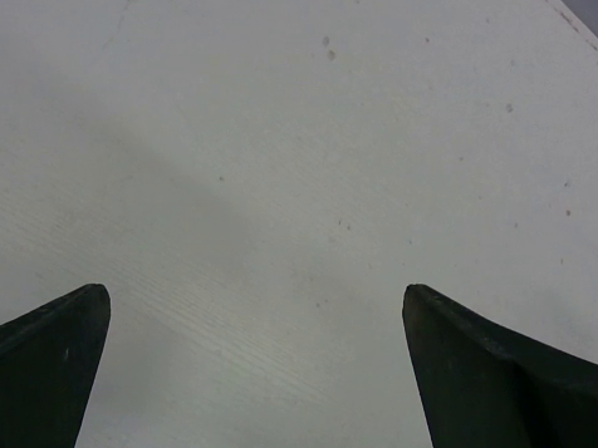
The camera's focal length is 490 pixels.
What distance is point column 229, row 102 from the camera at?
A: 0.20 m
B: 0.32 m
B
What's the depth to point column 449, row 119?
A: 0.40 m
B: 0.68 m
A
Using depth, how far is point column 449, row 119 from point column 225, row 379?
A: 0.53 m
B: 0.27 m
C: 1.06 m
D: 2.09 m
B
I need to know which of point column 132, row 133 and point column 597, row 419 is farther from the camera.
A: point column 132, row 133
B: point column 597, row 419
A
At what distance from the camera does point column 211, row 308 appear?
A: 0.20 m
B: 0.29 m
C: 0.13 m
B
